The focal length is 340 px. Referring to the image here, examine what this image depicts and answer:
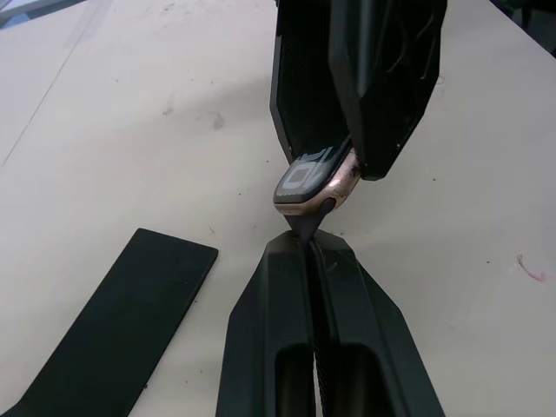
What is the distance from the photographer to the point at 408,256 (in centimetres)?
14.4

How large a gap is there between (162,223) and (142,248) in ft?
0.063

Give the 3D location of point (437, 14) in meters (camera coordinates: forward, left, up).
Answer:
(0.076, -0.037, 0.044)

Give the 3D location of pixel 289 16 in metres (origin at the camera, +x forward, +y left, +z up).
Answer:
(0.115, -0.005, 0.065)

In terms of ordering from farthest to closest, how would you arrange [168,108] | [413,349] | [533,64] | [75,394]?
[168,108] → [533,64] → [75,394] → [413,349]

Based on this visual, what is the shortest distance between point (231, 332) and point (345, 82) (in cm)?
5.7

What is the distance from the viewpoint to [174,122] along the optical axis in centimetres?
26.2

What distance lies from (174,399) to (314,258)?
100 millimetres

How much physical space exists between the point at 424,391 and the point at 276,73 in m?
0.101

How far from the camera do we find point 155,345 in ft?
0.497

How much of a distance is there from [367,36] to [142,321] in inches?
5.92

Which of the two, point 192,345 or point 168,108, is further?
point 168,108

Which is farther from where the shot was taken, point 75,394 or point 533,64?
point 533,64

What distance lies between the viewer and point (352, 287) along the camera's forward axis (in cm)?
6.9

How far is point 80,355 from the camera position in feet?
0.512

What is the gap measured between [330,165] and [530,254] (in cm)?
10.0

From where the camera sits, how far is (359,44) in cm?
7.1

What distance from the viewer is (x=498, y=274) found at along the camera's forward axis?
13.1 centimetres

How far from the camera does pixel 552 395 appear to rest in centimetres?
10.5

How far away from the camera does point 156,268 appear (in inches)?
6.92

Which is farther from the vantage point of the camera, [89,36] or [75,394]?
[89,36]

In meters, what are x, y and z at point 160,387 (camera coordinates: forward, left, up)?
(0.141, 0.048, -0.075)

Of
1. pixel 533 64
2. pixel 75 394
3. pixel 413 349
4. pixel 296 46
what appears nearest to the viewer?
pixel 413 349
